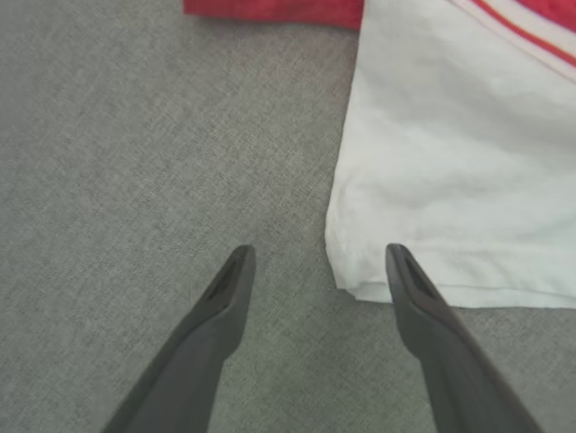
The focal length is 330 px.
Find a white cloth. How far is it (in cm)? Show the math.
Position in the image: (501, 174)
Edge pixels: (492, 306), (537, 60)
Size in pixels = √((537 − 492)² + (306 − 60)²) = 250 px
Actual size ≈ 9.4 cm
Depth = focal length × actual size / size in pixels = 330 × 9.4 / 250 = 12.4 cm
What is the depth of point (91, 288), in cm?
14.4
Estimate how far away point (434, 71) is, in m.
0.121
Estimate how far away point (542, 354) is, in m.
0.133
